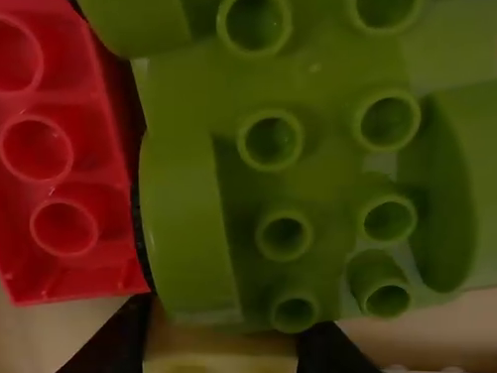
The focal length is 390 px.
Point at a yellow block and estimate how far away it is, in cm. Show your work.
Pixel: (219, 367)
Opposite edges: (145, 354), (295, 369)
Span in the image = √((295 − 145)² + (369 − 354)²) = 151 px
Real span ≈ 2.8 cm
Distance = focal length × real span / span in the image = 390 × 2.8 / 151 = 7.2 cm
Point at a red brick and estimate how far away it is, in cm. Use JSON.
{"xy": [37, 129], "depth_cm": 6.8}
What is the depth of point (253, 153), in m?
0.06
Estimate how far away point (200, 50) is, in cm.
5.4
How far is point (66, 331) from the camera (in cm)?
9.9
